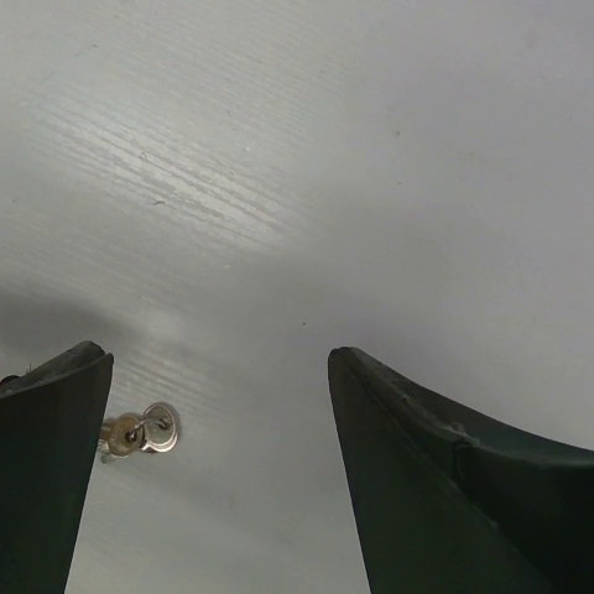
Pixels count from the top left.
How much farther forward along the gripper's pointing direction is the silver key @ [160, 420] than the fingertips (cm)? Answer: ~2.4 centimeters
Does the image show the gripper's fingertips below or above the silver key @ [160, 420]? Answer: above
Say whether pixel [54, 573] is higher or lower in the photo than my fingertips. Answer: lower
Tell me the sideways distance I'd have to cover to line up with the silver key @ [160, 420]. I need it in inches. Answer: left 1.1 inches
